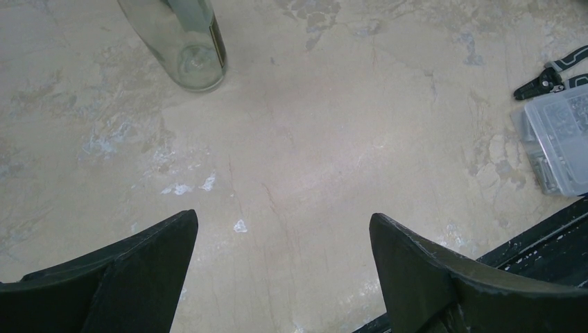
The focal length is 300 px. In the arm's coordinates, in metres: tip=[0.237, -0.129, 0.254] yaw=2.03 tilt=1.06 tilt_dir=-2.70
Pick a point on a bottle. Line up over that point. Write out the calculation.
Bottle: pixel (174, 24)
Going straight down, the gripper lands at: (282, 227)
Gap right in the image ≈ -0.103 m
Gap up in the image ≈ 0.178 m
Image right, in the arm's axes = (cos(yaw), sin(yaw)) = (cos(2.03), sin(2.03)) = (-0.443, 0.896)
Image up, in the arm's axes = (-sin(yaw), cos(yaw)) = (-0.896, -0.443)
Move = gap right × image right + gap up × image up = -0.103 × (-0.443, 0.896) + 0.178 × (-0.896, -0.443) = (-0.114, -0.171) m
Target = tip + move = (0.237, -0.129) + (-0.114, -0.171) = (0.123, -0.300) m
Distance to move = √((-0.114)² + (-0.171)²) = 0.206 m
Lined up to begin with (within 0.02 m)? 0.206 ≥ 0.02, so no
